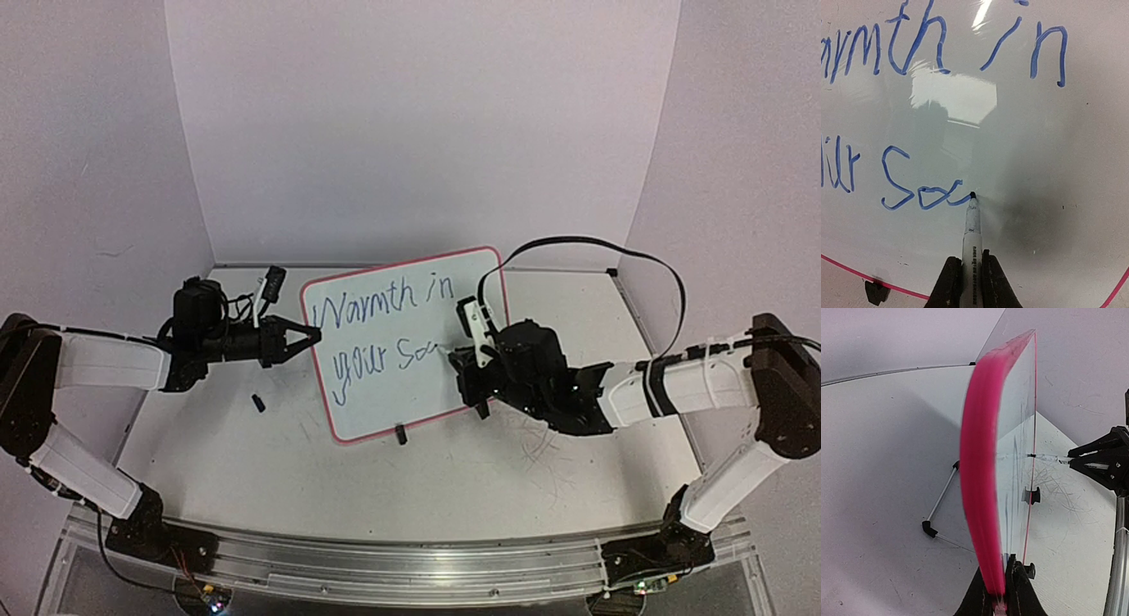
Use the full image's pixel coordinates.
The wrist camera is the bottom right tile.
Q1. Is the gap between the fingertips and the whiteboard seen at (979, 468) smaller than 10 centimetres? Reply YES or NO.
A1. YES.

